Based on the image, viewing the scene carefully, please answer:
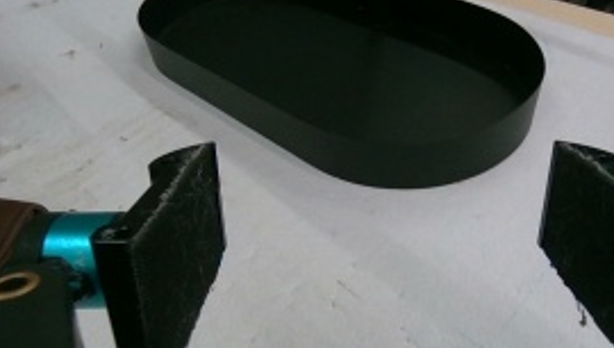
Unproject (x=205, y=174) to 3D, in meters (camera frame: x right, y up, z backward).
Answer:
(-0.021, 0.000, -0.107)

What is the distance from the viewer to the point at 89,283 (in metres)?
0.081

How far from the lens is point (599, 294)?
8.8cm

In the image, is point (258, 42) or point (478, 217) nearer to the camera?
point (478, 217)

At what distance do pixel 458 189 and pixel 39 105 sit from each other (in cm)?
28.0

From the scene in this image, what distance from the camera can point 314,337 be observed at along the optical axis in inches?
7.56

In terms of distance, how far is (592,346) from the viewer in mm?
173

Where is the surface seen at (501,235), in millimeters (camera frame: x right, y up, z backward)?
(88, -28, -216)

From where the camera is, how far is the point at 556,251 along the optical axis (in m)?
0.109

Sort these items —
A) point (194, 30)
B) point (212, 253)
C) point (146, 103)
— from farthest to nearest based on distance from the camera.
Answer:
point (194, 30)
point (146, 103)
point (212, 253)

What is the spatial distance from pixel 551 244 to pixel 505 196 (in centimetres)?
12.6

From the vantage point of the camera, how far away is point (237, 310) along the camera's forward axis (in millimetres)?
207

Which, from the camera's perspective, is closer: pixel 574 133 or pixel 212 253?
pixel 212 253

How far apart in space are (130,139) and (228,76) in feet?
0.262

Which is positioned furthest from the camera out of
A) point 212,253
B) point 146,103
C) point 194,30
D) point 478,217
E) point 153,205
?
point 194,30

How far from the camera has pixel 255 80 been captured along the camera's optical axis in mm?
335

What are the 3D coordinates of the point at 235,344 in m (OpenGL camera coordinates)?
(-0.028, -0.068, -0.195)

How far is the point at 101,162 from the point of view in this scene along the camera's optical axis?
292 millimetres

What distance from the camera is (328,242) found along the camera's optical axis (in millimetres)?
227

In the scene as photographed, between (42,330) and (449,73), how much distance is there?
29.2 centimetres

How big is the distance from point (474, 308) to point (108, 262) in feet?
0.516

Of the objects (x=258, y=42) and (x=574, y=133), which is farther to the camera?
(x=258, y=42)

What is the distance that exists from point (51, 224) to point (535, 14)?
39.4 centimetres
